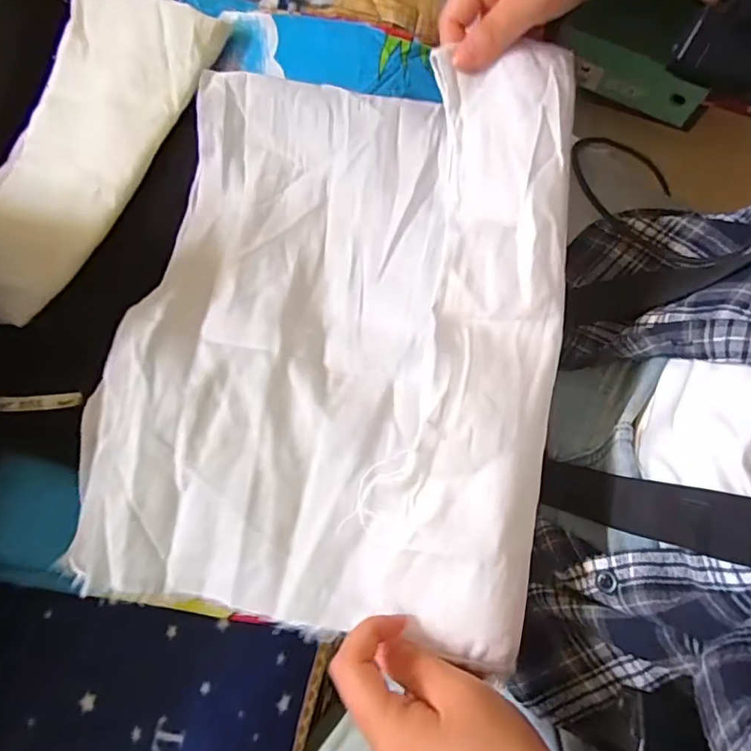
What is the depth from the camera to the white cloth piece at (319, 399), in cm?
33.6
